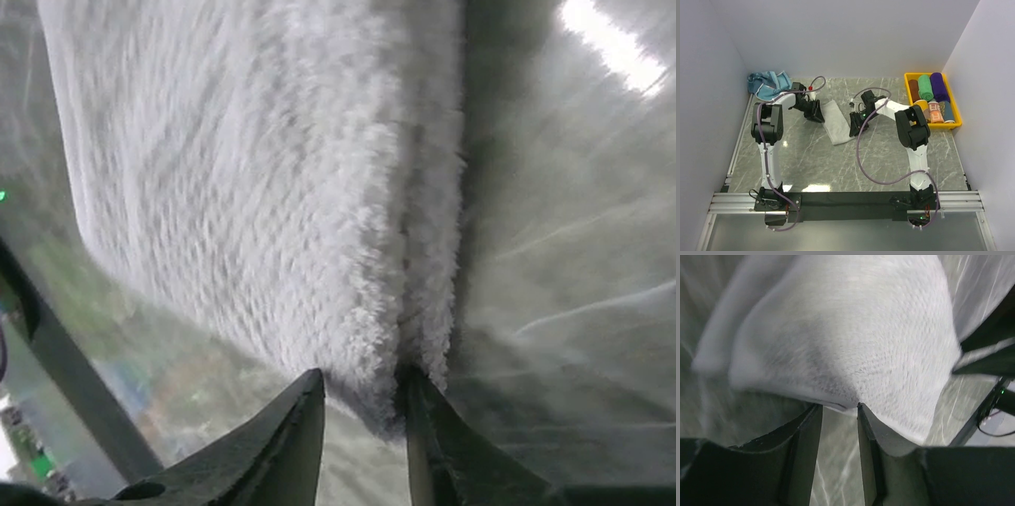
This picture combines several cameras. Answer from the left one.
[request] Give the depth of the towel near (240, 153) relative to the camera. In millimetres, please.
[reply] 149
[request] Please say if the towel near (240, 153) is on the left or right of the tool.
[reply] left
